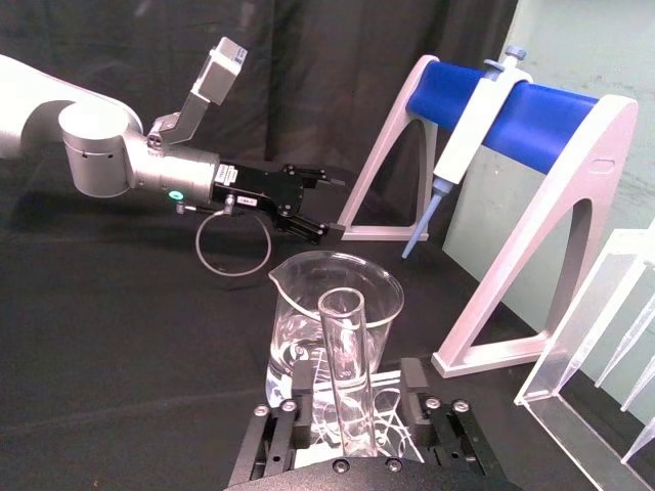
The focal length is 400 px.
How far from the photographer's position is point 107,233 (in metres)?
0.518

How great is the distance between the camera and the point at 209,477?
10.95 inches

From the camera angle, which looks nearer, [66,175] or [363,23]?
[66,175]

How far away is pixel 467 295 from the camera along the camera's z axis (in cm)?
55.7

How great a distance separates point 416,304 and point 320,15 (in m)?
0.604

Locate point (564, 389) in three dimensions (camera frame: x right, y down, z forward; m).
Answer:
(0.251, 0.151, 0.421)

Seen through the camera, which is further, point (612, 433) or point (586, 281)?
point (612, 433)

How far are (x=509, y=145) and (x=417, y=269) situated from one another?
0.251 metres

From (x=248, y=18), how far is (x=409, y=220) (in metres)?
0.476

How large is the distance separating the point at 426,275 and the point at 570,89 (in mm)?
491

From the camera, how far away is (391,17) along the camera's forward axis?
814 mm

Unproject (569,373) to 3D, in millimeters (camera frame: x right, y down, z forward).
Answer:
(218, 115, 359)

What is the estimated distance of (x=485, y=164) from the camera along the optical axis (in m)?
0.941

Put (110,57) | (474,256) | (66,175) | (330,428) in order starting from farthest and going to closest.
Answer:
(474,256) → (110,57) → (66,175) → (330,428)

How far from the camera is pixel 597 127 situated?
1.010 feet

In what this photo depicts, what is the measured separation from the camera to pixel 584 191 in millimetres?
334

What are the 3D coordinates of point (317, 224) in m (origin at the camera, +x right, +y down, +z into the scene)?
(-0.010, -0.024, 0.437)

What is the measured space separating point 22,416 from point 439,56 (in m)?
0.897

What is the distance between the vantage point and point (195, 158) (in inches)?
16.63

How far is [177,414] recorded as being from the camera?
0.316m

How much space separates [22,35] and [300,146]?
53.1cm

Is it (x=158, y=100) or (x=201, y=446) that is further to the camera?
(x=158, y=100)

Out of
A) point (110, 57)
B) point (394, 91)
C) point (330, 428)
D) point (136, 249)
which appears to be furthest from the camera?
point (394, 91)
